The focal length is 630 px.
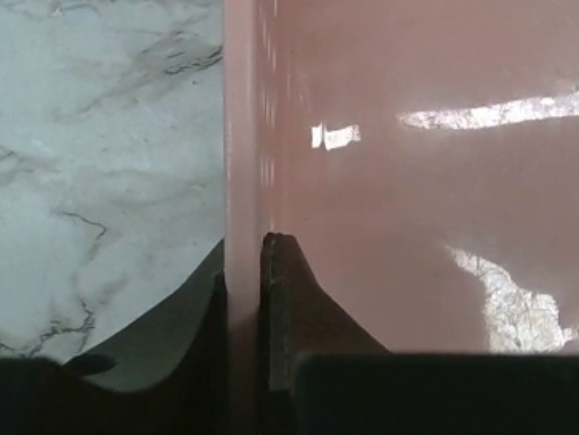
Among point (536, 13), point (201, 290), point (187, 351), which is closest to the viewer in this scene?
point (187, 351)

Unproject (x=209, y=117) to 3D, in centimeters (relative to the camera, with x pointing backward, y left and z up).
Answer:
(-18.7, 2.4, 3.0)

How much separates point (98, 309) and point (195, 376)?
132mm

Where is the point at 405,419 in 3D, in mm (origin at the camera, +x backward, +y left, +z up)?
(-33, -6, -10)

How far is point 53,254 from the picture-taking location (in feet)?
0.62

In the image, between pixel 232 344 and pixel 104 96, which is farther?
pixel 104 96

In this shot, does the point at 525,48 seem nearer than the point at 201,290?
No

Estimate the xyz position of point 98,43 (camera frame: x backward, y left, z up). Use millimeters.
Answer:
(-186, 58, 53)

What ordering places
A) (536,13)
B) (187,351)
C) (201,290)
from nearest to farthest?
(187,351), (201,290), (536,13)

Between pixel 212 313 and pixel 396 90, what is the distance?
0.11 metres

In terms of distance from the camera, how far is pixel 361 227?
0.619 feet

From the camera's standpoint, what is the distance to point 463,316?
0.19 meters

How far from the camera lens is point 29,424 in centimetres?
3.2

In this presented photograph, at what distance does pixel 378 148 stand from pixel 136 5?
8.5 cm

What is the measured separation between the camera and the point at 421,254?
0.19 m

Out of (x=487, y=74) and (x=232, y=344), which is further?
(x=487, y=74)

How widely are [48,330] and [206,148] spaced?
73 millimetres

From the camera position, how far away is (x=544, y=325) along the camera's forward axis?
0.19 m

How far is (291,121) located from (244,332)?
0.322 feet

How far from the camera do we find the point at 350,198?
7.41 inches

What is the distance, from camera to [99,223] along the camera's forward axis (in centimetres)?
19.0

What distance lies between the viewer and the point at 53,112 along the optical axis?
187 mm
